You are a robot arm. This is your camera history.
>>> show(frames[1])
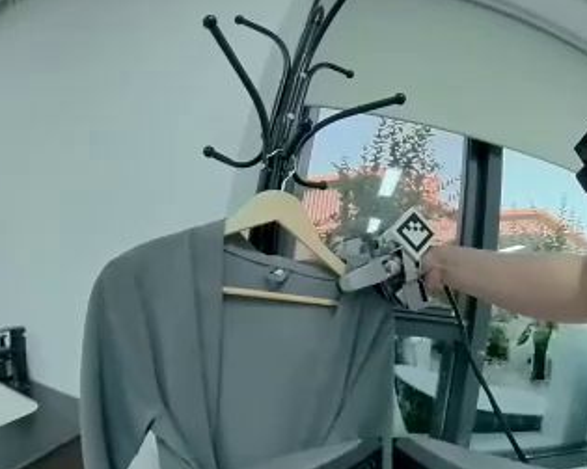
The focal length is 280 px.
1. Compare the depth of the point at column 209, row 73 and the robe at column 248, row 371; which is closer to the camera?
the robe at column 248, row 371
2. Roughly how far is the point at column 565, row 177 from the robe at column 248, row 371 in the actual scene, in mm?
roughly 1343 millimeters
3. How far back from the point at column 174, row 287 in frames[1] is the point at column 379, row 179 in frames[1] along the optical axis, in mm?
roughly 625 millimeters
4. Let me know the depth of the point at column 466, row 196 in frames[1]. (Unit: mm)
roughly 887 millimeters
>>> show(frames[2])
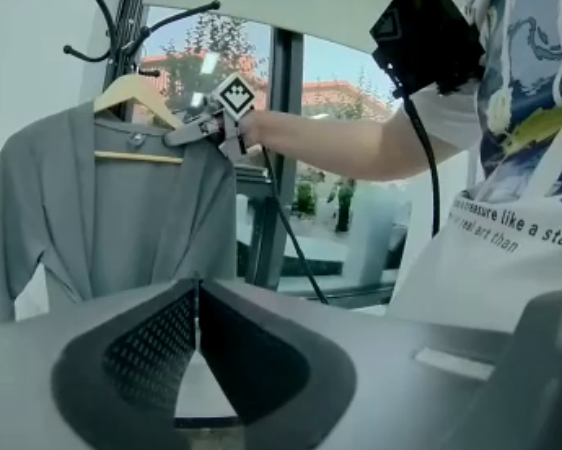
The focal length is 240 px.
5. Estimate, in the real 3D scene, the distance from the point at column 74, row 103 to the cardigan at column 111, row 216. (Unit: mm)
roughly 435 millimeters
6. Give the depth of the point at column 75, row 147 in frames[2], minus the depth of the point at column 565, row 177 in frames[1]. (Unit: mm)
-549 millimeters
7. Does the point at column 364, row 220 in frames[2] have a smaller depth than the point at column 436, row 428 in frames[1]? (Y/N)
N
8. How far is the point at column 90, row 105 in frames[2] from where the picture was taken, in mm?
roughly 297 millimeters
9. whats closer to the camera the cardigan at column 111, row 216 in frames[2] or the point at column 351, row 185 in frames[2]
the cardigan at column 111, row 216 in frames[2]
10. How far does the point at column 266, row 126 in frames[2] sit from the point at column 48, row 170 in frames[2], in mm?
roughly 405 millimeters
